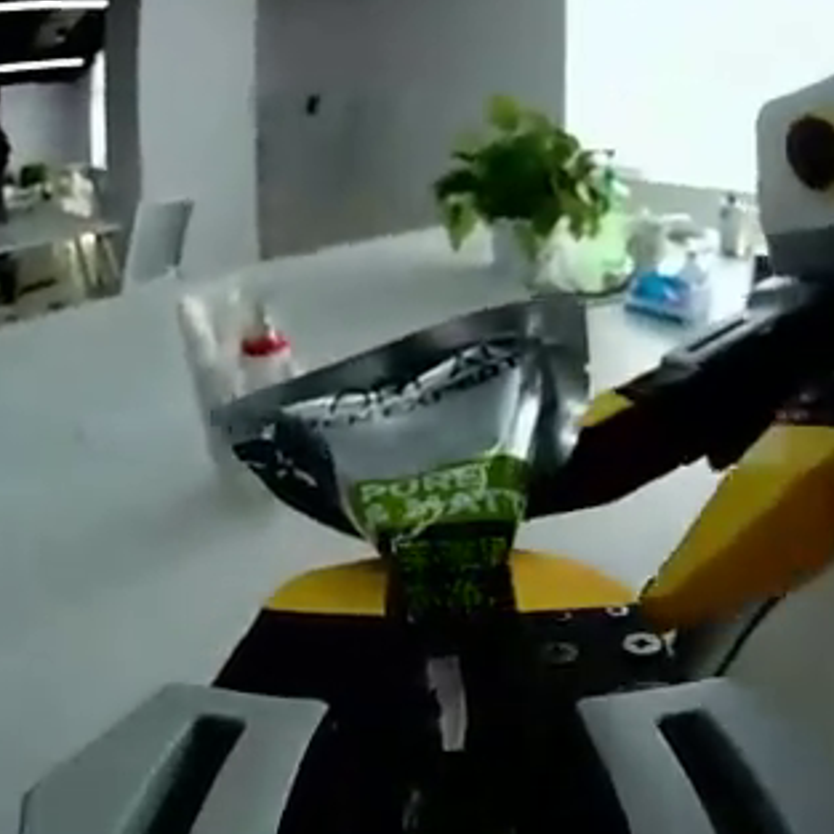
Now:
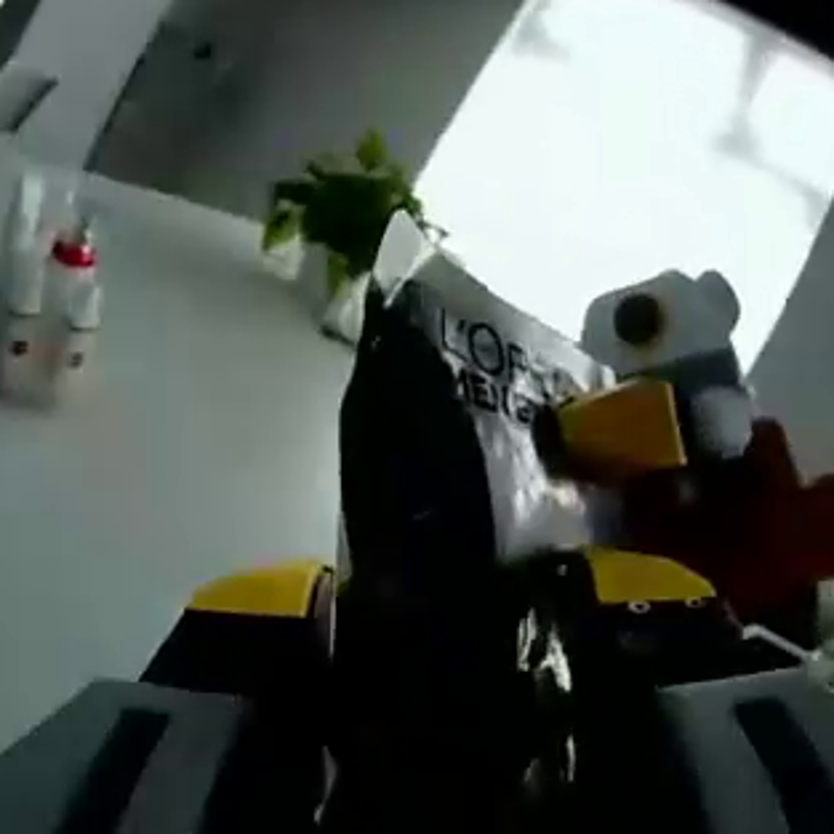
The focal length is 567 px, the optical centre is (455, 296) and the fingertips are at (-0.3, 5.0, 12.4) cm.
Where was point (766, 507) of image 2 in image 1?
out of view
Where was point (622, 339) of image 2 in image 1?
[805, 184]
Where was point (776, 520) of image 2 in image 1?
out of view
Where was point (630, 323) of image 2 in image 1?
[809, 158]
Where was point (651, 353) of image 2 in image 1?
out of view
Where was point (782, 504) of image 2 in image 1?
out of view
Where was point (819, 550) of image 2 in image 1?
out of view
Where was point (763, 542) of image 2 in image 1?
out of view
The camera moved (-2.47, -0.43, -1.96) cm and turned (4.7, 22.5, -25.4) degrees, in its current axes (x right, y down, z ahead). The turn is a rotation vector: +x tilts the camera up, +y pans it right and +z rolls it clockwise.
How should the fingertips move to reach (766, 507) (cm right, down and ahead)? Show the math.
Same point in image 1: out of view, so can't triangulate
Depth: about 21.4 cm
Right of the camera: about 14.0 cm
Down from the camera: about 9.5 cm
From the fingertips = (right, down, depth) - fingertips = (14.0, 9.5, 21.4) - (-0.3, 5.0, 12.4) = (14.3, 4.5, 9.0) cm
Between the fingers? no
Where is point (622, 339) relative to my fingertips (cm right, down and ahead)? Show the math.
Same point in image 1: (805, 184)
Lens distortion: too large to triangulate
Depth: about 25.1 cm
Right of the camera: about 7.6 cm
Down from the camera: about 2.0 cm
From the fingertips = (right, down, depth) - fingertips = (7.6, 2.0, 25.1) - (-0.3, 5.0, 12.4) = (7.9, -3.0, 12.7) cm
Between the fingers? no
